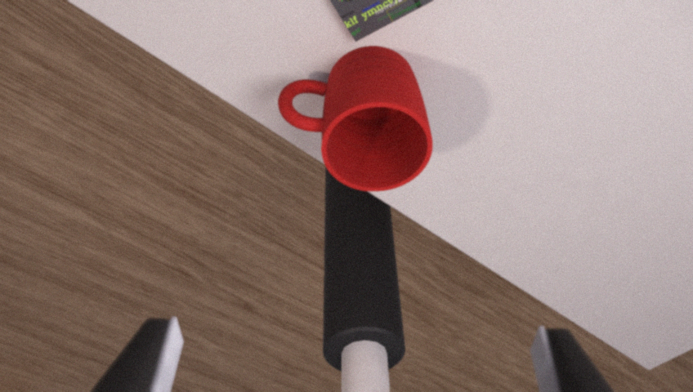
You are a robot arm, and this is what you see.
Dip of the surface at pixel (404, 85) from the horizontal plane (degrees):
89 deg
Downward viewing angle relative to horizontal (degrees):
48 deg
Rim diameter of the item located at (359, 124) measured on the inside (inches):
3 in
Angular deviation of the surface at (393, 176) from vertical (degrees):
0 deg
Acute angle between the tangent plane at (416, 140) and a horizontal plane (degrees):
89 deg
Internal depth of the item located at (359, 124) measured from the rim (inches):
3 in
